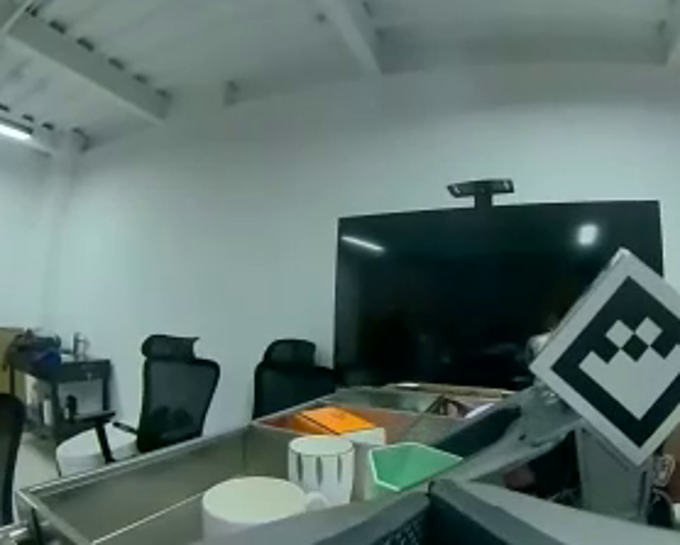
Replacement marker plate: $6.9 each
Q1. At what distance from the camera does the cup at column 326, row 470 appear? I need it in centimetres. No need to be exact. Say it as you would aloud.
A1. Thirty-seven centimetres

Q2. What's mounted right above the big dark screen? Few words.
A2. a black camera-like bar

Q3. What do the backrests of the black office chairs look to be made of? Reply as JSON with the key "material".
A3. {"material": "mesh"}

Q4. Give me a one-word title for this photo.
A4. Workspace

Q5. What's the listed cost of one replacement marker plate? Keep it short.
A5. $6.9 each

